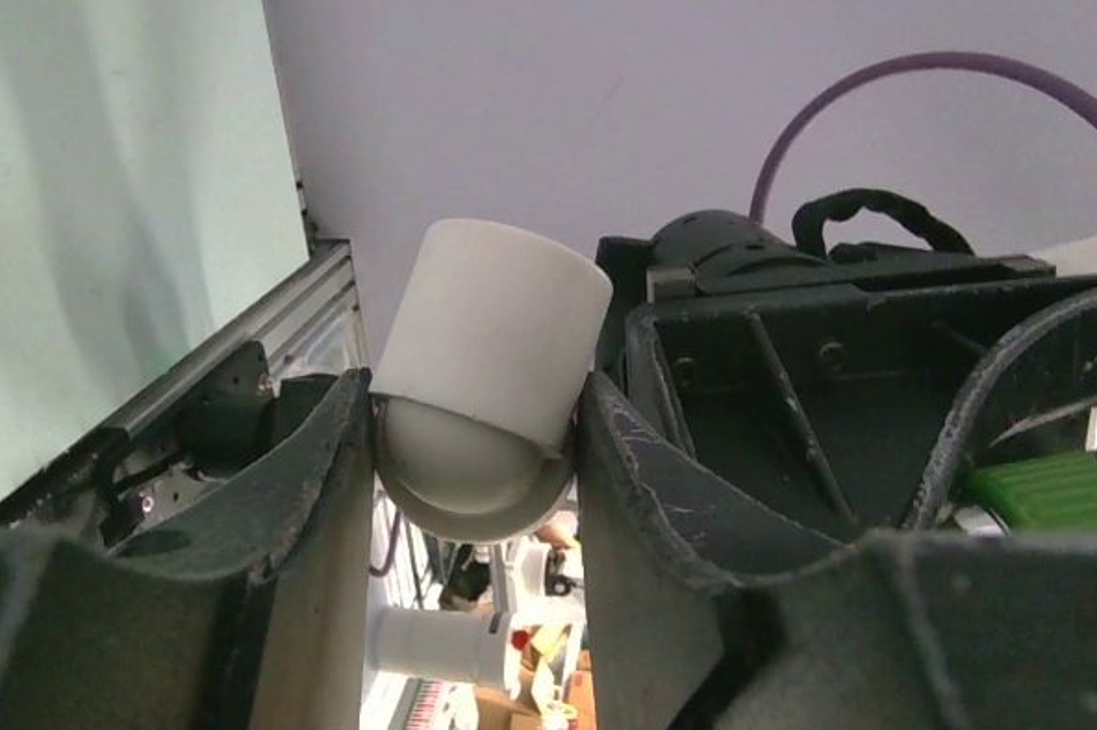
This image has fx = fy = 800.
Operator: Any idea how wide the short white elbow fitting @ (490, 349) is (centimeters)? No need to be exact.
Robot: 3 cm
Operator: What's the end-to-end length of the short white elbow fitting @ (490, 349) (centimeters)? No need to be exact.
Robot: 5 cm
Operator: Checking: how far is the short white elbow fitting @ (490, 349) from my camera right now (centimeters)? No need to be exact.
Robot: 12 cm
